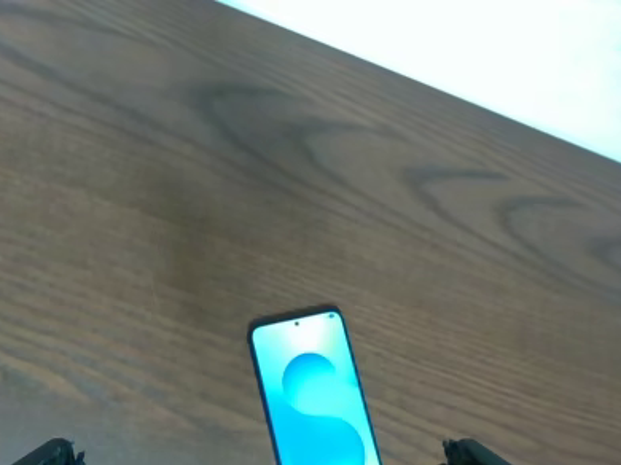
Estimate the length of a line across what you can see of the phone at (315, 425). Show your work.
Physical size ≈ 7.4 cm
Edge pixels: (271, 437), (366, 413)
Size in pixels = √((366 - 271)² + (437 - 413)²) = 98 px
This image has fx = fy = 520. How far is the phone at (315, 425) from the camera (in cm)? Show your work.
Distance from the camera = focal length · physical size / size in pixels = 520 · 7.4 / 98 = 39.3 cm
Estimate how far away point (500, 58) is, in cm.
43.9
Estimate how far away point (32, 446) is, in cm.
32.9
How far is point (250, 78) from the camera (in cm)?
43.6
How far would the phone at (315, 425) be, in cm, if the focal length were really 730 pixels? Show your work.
Distance from the camera = focal length · physical size / size in pixels = 730 · 7.4 / 98 = 55.1 cm
